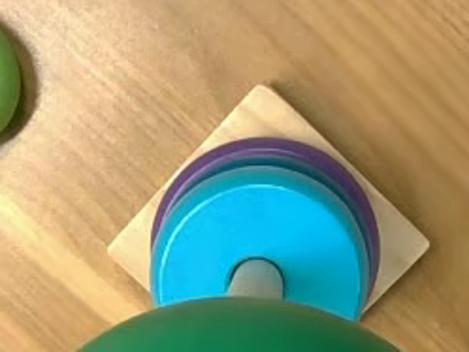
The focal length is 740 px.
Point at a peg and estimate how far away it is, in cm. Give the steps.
Location: (255, 279)
Edges: (232, 278), (281, 278)
Size in pixels = 281 − 232 = 49 px
Physical size ≈ 1.3 cm
Distance = focal length × physical size ÷ size in pixels = 740 × 1.3 ÷ 49 = 19.6 cm
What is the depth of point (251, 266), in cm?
20.2
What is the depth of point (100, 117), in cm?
27.7
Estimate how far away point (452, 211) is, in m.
0.275
